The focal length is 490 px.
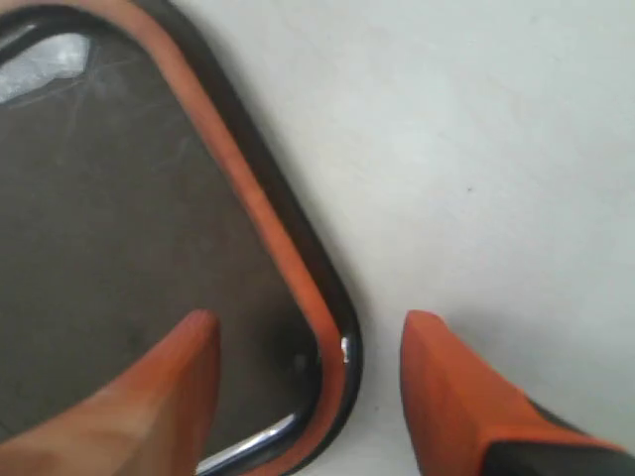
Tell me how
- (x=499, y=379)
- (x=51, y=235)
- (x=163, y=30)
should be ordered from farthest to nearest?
1. (x=51, y=235)
2. (x=163, y=30)
3. (x=499, y=379)

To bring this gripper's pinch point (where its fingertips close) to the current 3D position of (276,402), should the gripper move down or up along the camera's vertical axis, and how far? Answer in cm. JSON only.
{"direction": "down", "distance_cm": 2.3}

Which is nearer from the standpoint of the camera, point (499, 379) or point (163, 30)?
point (499, 379)

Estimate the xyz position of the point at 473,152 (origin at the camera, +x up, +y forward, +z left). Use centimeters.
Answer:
(1.7, 13.0, -4.2)

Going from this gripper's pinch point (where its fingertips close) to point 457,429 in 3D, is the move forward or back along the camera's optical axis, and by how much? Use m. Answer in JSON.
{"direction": "back", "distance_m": 0.038}

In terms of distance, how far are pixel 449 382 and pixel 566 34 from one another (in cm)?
9.2

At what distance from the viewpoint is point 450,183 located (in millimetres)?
132

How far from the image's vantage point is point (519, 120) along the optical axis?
0.419ft

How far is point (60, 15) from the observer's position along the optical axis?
0.122m

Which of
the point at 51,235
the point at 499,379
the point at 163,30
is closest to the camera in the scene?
the point at 499,379

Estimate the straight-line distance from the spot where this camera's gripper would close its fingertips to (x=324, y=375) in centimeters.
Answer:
1.7

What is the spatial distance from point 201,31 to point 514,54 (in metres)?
0.080

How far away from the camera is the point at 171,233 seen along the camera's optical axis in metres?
0.138

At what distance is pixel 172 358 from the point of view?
0.295 feet

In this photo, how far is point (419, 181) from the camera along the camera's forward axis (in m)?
0.132

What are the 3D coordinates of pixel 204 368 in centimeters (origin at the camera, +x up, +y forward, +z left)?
(-3.2, 10.3, 2.3)

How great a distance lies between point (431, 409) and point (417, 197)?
0.185 ft

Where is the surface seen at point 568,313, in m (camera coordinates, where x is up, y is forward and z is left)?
(-0.027, 0.137, -0.070)

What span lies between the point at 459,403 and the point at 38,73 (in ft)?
0.422

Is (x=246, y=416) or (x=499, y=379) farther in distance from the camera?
(x=246, y=416)

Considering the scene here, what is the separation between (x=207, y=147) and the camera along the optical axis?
0.132m

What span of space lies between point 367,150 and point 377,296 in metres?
0.041

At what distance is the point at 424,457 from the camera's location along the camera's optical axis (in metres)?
0.101

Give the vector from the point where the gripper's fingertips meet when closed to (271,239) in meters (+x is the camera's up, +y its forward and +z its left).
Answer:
(0.026, 0.005, 0.011)

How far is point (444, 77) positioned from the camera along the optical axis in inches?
4.98

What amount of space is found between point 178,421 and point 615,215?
0.390 feet
